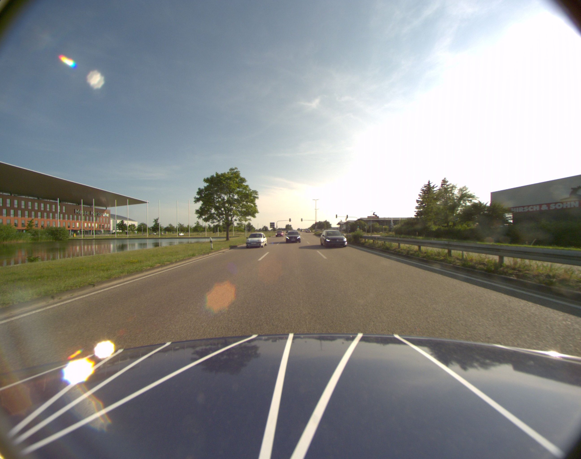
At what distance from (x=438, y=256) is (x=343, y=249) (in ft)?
26.0

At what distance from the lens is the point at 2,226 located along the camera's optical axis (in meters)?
44.7

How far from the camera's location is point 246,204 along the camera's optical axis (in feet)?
129

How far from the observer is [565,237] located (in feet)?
71.4

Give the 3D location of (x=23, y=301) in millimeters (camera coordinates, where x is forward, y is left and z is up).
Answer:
(4910, 6445, -1677)

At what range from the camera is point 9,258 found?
55.9ft

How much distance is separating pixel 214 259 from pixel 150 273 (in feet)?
14.3

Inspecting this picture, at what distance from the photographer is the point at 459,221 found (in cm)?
3938

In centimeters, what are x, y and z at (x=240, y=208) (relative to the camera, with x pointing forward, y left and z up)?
(4131, 1041, 481)

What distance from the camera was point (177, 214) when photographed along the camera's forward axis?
220 ft

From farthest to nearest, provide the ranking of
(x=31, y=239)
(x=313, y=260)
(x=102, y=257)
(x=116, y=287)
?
(x=31, y=239) > (x=102, y=257) > (x=313, y=260) > (x=116, y=287)

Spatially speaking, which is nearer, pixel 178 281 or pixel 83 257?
pixel 178 281

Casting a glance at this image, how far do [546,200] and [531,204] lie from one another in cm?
204

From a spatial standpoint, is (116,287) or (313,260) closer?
(116,287)

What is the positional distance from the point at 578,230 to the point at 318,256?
2868cm

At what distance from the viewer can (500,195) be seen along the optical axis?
38.2 metres

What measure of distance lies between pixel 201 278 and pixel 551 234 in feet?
118

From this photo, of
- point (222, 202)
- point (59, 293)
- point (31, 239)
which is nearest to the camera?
point (59, 293)

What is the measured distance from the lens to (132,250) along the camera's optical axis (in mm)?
19630

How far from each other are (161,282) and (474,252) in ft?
35.5

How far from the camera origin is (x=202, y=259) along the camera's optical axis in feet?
40.9

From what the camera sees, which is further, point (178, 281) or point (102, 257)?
point (102, 257)

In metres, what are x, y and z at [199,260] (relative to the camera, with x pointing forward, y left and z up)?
(12.18, 5.52, -1.73)
